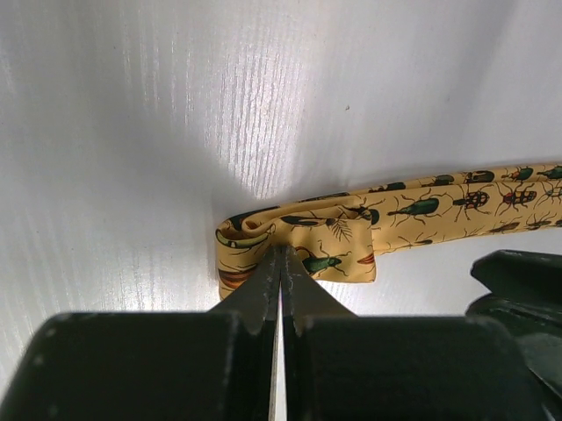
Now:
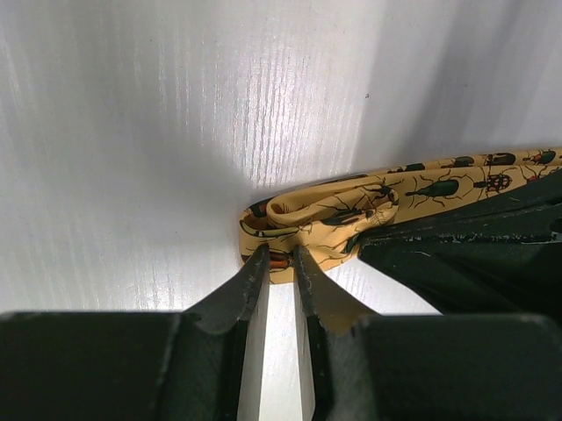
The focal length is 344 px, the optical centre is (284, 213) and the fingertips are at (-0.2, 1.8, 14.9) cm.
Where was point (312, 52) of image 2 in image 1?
[290, 62]
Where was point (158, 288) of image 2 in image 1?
[139, 292]
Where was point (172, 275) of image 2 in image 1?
[154, 280]
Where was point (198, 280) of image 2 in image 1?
[179, 286]
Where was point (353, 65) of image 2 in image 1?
[333, 76]
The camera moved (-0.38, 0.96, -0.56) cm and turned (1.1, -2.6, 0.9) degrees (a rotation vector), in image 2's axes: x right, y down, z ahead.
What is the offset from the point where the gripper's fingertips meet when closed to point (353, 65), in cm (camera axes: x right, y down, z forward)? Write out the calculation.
In image 1: (333, 76)
Lens distortion: small
With the camera's turn undone = (333, 76) rotated by (-1.1, 2.6, -0.9) degrees = (346, 82)
Shift in y = 82 - 65 = 17 px
Pixels from centre = 82 - 213 = -131 px
Depth = (focal length * move down - pixels from centre * move ahead) / shift = (344 * 0.96 - (-131) * (-0.56)) / 17 = (330.24 - 73.36) / 17 = 256.88 / 17 = 15.1 cm
Right of the camera = (x - centre x) * depth / focal length = (353 - 284) * 15.1 / 344 = 3.0 cm
Down from the camera = (y - centre y) * depth / focal length = (65 - 213) * 15.1 / 344 = -6.5 cm
Offset = (right, down, depth) - fingertips = (3.0, -6.5, 15.1) - (-0.2, 1.8, 14.9) = (3.2, -8.3, 0.2) cm
Would the fingertips close on that exact spot? no
